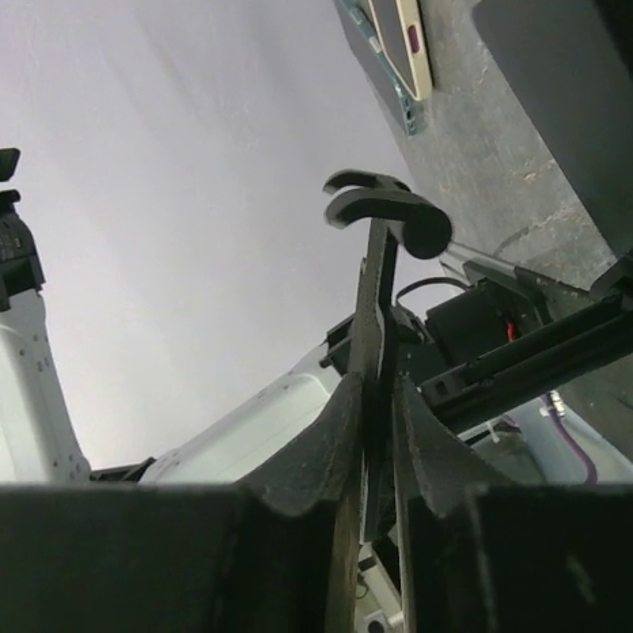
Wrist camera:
Can you tell me the distance from the gripper's fingers to the phone at (394, 4)? [cm] No need to be exact. Just the number.
26
